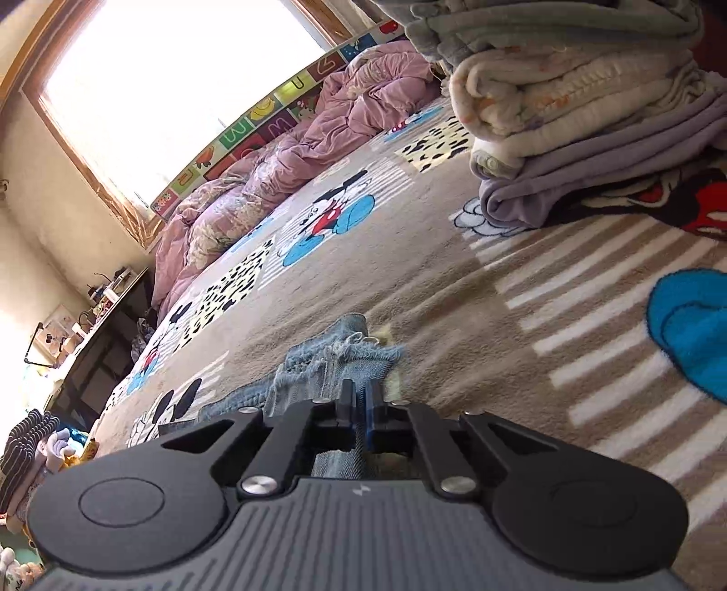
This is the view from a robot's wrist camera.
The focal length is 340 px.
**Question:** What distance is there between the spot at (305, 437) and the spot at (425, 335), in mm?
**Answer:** roughly 153 mm

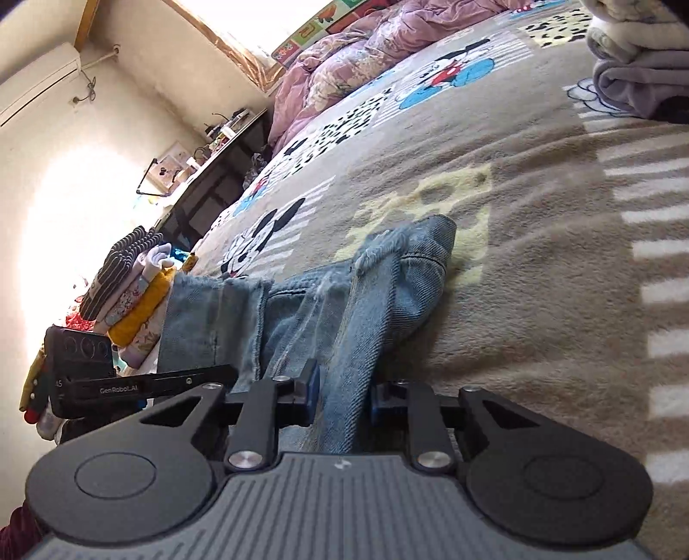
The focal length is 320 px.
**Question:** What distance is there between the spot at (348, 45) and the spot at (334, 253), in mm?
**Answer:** roughly 1293 mm

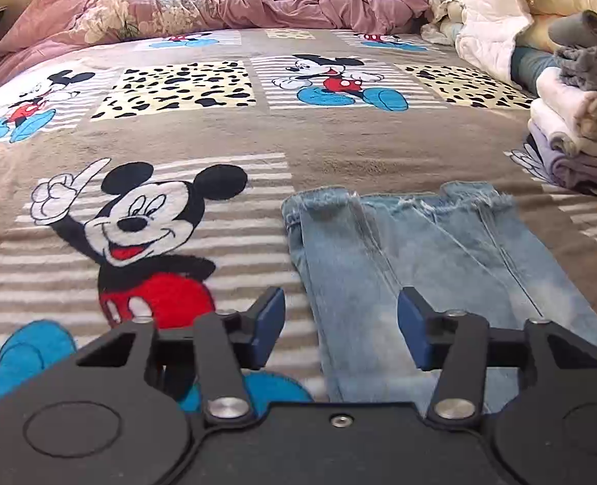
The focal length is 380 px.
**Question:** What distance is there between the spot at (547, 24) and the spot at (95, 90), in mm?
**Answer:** roughly 997 mm

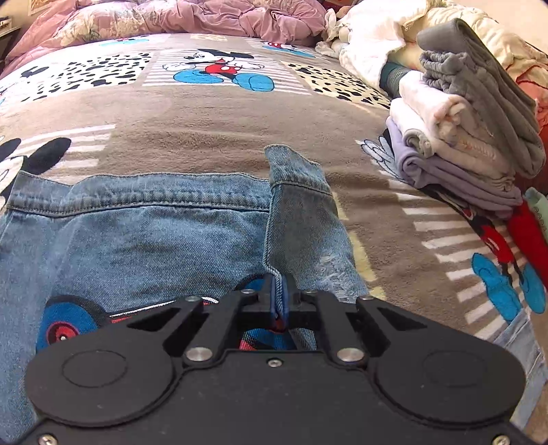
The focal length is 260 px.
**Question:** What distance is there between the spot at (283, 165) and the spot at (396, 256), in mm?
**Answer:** roughly 119 mm

